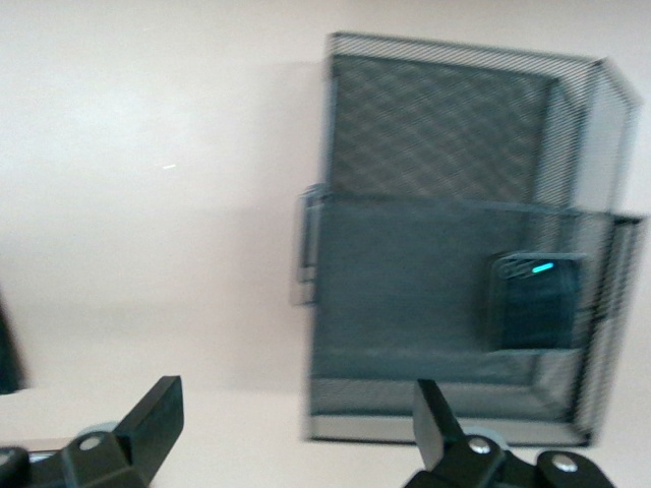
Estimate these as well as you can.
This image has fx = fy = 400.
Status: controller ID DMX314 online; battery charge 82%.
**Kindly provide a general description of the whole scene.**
A dark mesh container stands out against a plain, pale background, with a small dark object bearing a bright cyan mark located within its outline. Two black gripper fingers are visible along the bottom edge, and part of another dark object appears at the left edge. The image is somewhat blurred.

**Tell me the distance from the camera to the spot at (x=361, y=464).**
49.8 cm

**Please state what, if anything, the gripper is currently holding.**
The gripper is not holding anything.

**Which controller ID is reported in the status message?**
The reported controller ID is DMX314.

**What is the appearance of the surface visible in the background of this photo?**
The surface is plain, smooth and pale in colour.

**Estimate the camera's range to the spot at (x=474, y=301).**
34.2 cm

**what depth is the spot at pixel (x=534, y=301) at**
31.2 cm

